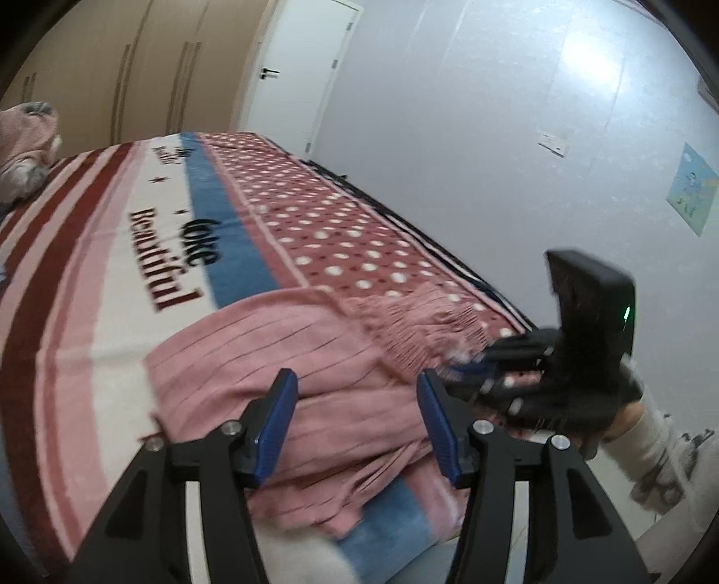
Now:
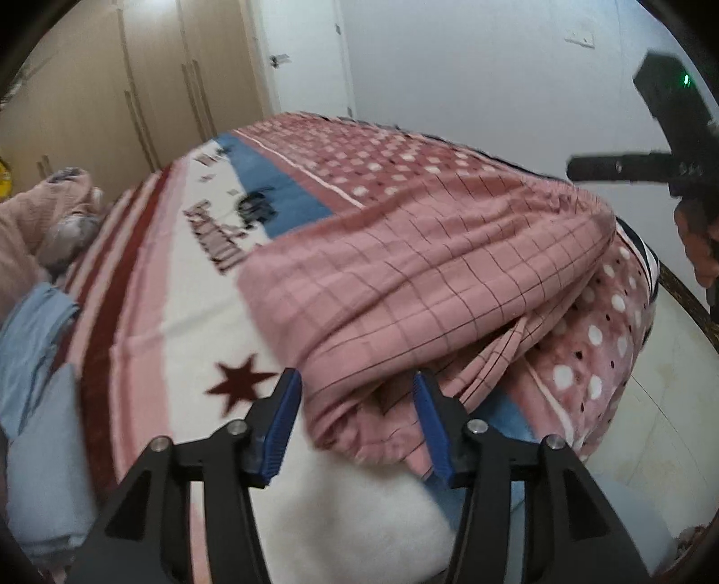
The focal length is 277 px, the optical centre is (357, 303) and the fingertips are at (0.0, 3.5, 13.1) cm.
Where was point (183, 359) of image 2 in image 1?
[112, 394]
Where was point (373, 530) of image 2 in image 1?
[295, 576]
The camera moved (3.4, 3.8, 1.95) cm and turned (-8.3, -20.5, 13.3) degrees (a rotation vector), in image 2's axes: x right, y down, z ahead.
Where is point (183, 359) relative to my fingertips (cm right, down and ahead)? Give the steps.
In image 1: (112, 394)
Lens distortion: too large to triangulate
Depth by eye ≈ 19.6 cm
Right of the camera ≈ -14.7 cm
Down from the camera ≈ 4.8 cm
From the fingertips = (right, down, depth) − fingertips = (-14.7, 4.8, 19.6) − (0.0, 3.5, 13.1) = (-14.7, 1.3, 6.5) cm
Would the fingertips close on that exact spot? no
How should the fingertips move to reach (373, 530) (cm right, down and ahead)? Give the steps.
In image 1: (295, 576)
Lens distortion: too large to triangulate
Depth by eye ≈ 11.2 cm
Right of the camera ≈ 0.9 cm
Down from the camera ≈ 12.4 cm
From the fingertips = (right, down, depth) − fingertips = (0.9, 12.4, 11.2) − (0.0, 3.5, 13.1) = (0.9, 8.9, -1.9) cm
Would the fingertips close on that exact spot? no
